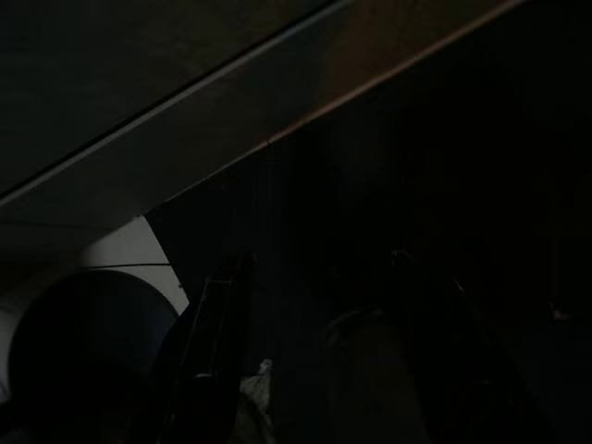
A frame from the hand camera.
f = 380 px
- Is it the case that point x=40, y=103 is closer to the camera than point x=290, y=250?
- Yes.
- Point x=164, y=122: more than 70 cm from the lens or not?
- No.
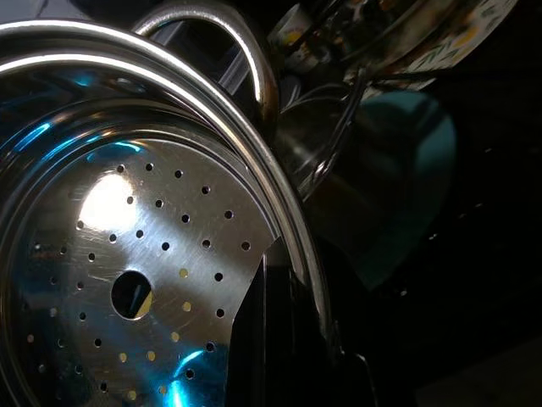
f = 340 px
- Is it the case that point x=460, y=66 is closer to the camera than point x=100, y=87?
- No.
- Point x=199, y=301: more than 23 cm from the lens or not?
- No.
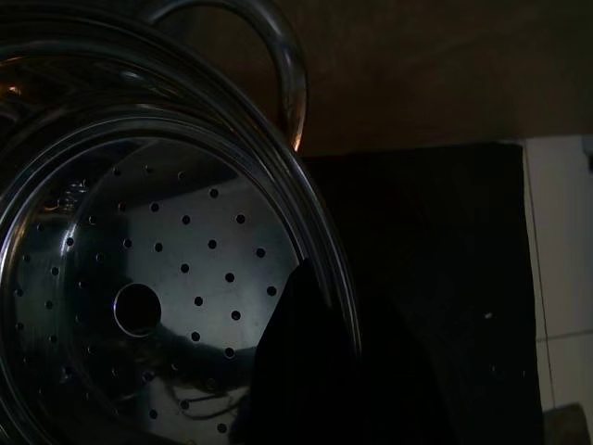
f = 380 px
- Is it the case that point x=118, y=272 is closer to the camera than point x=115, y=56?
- No.
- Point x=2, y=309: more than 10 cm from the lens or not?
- Yes.
